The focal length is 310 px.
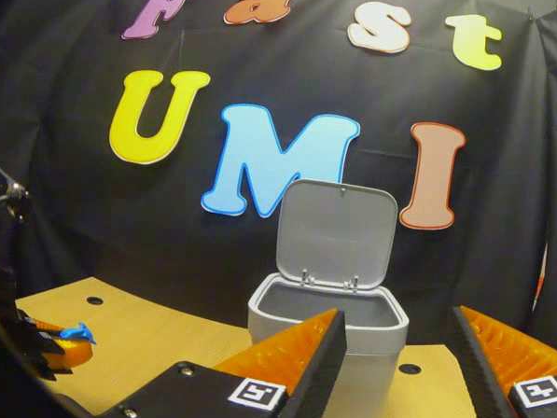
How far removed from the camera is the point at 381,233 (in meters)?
0.47

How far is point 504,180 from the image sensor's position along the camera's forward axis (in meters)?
0.62

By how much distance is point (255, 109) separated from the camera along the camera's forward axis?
697mm

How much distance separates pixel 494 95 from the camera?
0.62 m

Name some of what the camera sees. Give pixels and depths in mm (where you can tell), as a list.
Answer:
- blue wad (78, 332)
- bin (365, 383): 326 mm

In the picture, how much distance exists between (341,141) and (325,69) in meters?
0.24

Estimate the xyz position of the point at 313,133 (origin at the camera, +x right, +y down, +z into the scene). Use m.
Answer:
(0.077, -0.199, 0.674)

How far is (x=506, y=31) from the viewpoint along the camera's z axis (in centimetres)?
60.6

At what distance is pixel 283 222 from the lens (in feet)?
1.63

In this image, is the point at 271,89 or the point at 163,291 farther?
the point at 163,291

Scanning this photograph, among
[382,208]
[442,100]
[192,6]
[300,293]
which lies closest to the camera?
[382,208]

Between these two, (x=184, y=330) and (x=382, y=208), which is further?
(x=184, y=330)

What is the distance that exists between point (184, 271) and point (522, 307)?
94.6 cm

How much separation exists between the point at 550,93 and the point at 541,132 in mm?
158

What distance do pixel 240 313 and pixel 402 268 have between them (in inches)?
17.84

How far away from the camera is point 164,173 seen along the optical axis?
0.73 metres

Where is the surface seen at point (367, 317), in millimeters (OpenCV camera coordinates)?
(147, 232, 502)

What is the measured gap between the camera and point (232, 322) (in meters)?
0.77
